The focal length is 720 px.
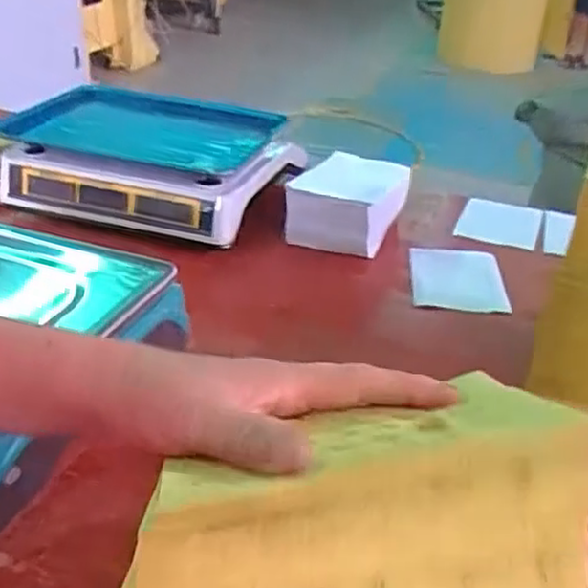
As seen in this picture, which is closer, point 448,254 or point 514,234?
point 448,254

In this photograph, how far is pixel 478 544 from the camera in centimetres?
23.7

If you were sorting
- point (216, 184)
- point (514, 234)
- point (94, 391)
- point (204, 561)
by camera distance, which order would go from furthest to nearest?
point (514, 234), point (216, 184), point (94, 391), point (204, 561)

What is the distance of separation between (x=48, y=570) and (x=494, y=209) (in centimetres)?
80.0

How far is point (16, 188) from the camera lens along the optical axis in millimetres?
906

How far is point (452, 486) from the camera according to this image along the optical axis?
0.239 meters

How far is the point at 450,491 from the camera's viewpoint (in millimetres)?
238

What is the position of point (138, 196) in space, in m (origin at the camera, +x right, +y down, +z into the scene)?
(-0.185, -0.116, 0.871)

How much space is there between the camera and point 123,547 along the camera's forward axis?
49.5 centimetres

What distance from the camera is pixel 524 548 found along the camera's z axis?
0.780 ft

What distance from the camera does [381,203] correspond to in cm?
86.0

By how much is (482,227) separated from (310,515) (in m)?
0.883

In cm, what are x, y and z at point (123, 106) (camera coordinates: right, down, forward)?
(-24.0, -26.4, 104.2)

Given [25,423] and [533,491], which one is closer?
[533,491]

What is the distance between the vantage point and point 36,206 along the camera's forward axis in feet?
3.002

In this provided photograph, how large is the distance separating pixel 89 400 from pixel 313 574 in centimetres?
13.5

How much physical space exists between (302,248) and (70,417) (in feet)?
2.017

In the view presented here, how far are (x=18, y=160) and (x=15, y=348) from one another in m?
0.631

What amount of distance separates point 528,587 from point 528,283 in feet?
2.421

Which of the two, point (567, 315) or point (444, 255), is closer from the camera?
point (567, 315)

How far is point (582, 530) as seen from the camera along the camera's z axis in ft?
0.778

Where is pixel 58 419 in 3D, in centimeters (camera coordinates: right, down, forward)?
(-10.7, 5.7, 32.9)

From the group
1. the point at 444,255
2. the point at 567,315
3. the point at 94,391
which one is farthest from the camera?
the point at 444,255
